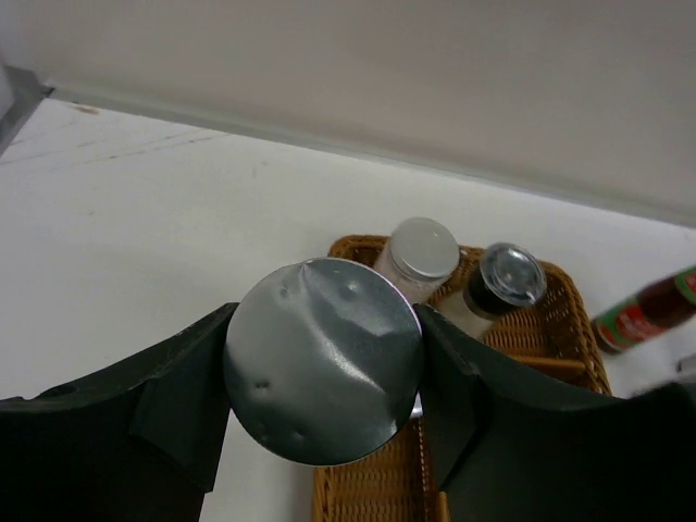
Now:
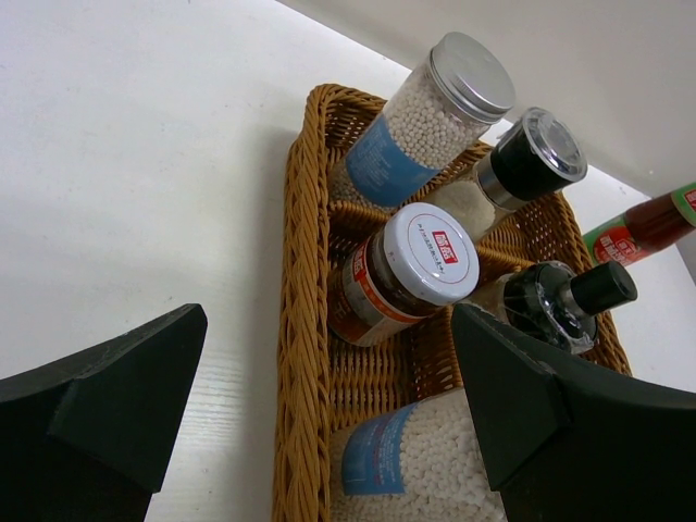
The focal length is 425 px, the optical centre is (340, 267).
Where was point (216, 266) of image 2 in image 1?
hidden
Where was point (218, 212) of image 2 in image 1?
hidden
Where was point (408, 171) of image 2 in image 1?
hidden
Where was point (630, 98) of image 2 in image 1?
[669, 157]
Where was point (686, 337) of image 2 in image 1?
out of view
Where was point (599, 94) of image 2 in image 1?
[632, 158]
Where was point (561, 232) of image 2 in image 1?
[570, 318]
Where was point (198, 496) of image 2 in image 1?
out of view
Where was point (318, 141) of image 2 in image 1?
hidden
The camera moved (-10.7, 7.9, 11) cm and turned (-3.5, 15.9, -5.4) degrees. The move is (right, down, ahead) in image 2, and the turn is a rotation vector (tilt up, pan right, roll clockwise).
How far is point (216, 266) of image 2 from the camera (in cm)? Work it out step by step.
Same point in image 1: hidden, so can't triangulate
Depth by eye ≈ 28.3 cm
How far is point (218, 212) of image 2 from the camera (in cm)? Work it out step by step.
Same point in image 1: hidden, so can't triangulate
Depth by eye ≈ 30.2 cm
